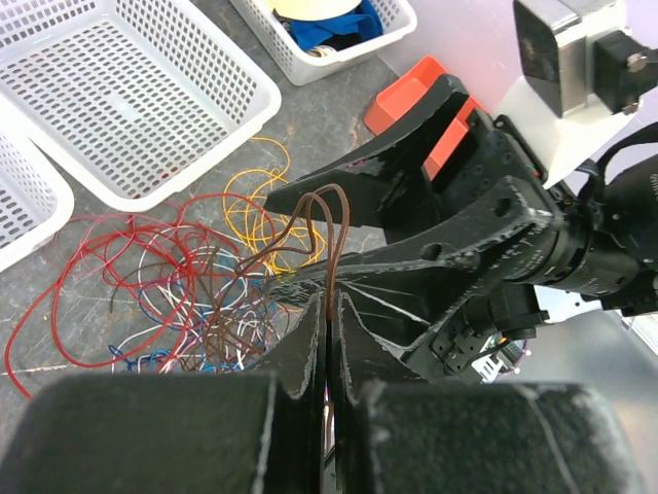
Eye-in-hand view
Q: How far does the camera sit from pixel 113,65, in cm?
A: About 56.8 cm.
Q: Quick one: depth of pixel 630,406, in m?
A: About 0.715 m.
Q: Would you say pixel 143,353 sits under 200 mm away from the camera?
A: No.
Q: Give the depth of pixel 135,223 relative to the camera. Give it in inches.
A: About 20.3 in.
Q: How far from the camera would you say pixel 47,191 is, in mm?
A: About 414 mm.
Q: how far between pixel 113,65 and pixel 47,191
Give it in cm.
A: About 25.4 cm.
